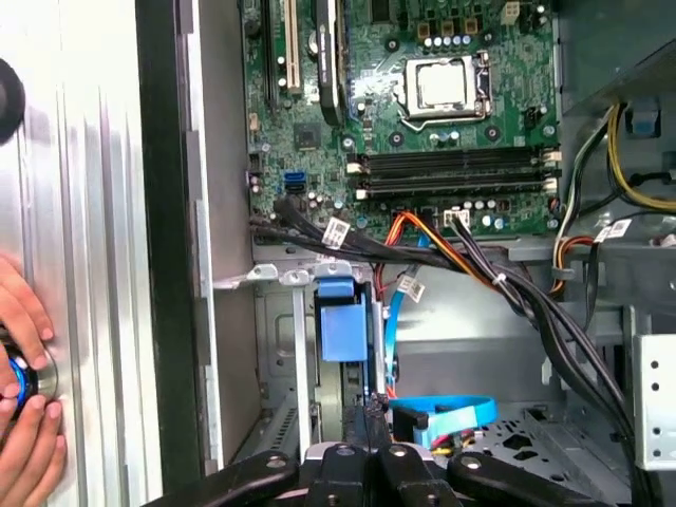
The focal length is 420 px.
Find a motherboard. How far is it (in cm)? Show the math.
Location: (391, 106)
Edges: (248, 119), (557, 119)
Span in the image = 557 - 248 = 309 px
True span ~ 24.4 cm
Distance from the camera = focal length * true span / span in the image = 420 * 24.4 / 309 = 33.2 cm
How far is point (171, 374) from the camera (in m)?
0.187
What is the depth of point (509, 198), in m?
0.327
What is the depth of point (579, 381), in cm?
22.2
